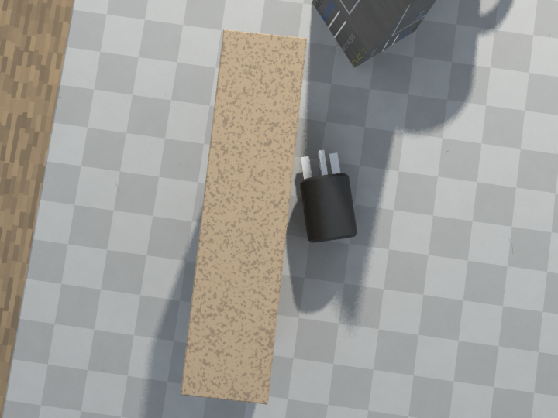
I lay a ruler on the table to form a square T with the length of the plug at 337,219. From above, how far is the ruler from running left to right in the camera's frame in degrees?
8
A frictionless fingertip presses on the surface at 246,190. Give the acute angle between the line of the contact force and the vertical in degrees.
0
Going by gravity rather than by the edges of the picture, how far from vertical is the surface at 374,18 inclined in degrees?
21
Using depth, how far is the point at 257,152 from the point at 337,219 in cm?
10.5
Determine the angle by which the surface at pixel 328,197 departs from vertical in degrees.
88
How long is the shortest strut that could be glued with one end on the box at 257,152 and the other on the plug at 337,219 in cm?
0.7
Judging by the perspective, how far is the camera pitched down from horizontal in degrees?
87
